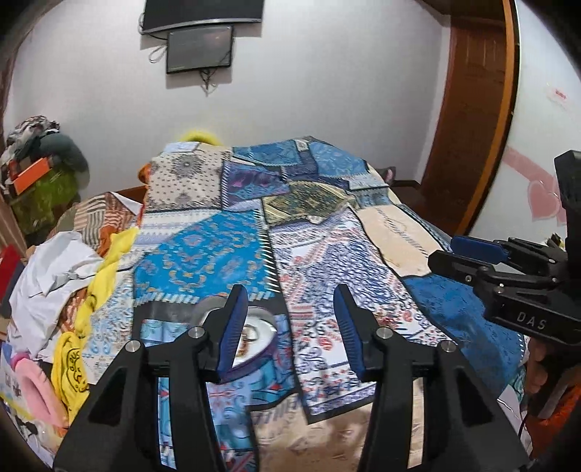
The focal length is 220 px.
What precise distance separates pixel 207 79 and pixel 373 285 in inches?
56.17

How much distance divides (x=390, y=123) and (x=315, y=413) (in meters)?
2.033

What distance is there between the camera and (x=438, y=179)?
5.784ft

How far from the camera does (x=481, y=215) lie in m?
0.953

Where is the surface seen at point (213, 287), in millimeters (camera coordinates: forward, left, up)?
(300, 111, -77)

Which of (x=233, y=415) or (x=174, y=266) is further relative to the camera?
(x=174, y=266)

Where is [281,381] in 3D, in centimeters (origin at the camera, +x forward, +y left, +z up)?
(19.1, 1.0, -15.0)

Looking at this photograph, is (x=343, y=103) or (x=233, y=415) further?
(x=343, y=103)

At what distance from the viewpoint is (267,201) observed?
0.520 metres

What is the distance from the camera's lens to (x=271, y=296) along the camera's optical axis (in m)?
0.298

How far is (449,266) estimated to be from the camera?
12.6cm

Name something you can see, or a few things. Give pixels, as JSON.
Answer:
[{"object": "brown wooden door", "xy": [472, 120]}]

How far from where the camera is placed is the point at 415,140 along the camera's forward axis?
5.928ft

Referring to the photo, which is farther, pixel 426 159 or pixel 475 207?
pixel 426 159

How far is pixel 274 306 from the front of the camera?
285 millimetres

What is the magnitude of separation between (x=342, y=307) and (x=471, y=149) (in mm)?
2028

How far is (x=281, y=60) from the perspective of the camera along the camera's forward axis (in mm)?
1109

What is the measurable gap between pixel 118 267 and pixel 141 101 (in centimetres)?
124.0
